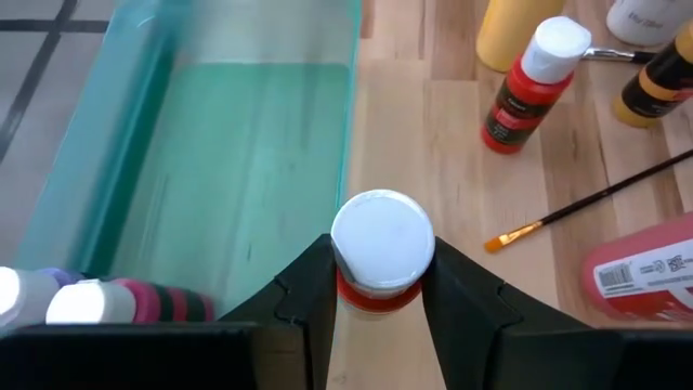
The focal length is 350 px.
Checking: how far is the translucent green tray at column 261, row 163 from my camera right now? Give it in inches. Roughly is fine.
Roughly 11 inches.

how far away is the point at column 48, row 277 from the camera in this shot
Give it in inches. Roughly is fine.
Looks like 7 inches.

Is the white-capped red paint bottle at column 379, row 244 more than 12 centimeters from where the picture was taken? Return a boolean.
False

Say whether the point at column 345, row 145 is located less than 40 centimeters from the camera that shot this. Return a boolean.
True

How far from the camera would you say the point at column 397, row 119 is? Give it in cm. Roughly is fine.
It's roughly 28 centimeters from the lens.

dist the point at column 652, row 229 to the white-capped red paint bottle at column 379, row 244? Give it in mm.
My estimate is 171 millimeters.

